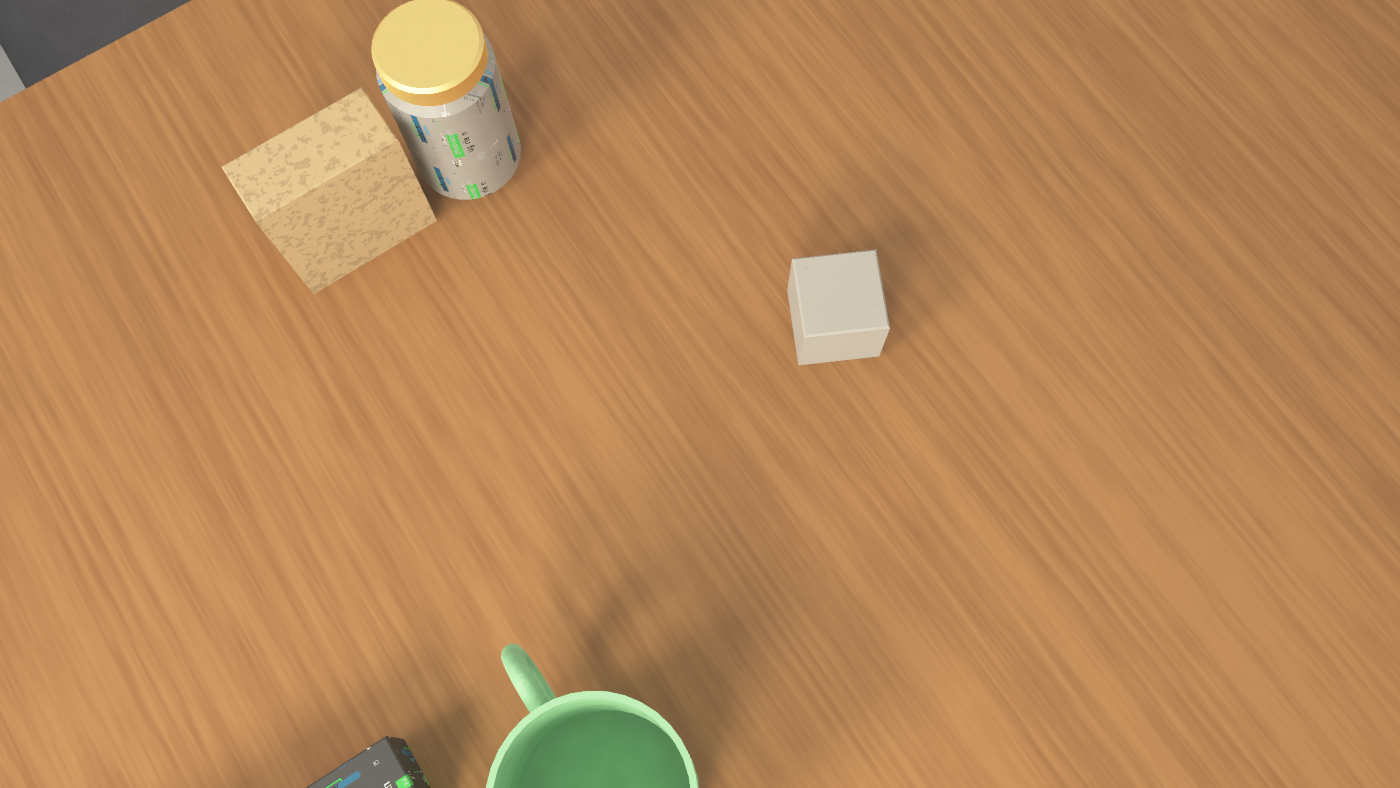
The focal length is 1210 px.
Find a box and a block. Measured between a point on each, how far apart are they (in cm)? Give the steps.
Box: pixel (332, 190), depth ≈ 60.7 cm
Block: pixel (837, 307), depth ≈ 62.4 cm
Offset across the image ≈ 26.1 cm
Depth offset = 62.4 − 60.7 = 1.7 cm
Total distance = √(offset across the image² + depth offset²) = √(26.1² + 1.7²) = 26.2 cm
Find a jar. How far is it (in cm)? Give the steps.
Location: (447, 97)
Edges: (393, 116), (501, 80)
Apparent size = √((501 − 393)² + (116 − 80)²) = 114 px
Real size ≈ 5.7 cm
Distance = focal length × real size / apparent size = 1210 × 5.7 / 114 = 60.5 cm
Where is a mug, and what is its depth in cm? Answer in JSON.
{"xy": [585, 739], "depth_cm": 59.8}
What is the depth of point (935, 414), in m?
0.653
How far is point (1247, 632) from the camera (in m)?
0.615
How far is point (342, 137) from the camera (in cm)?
60.4
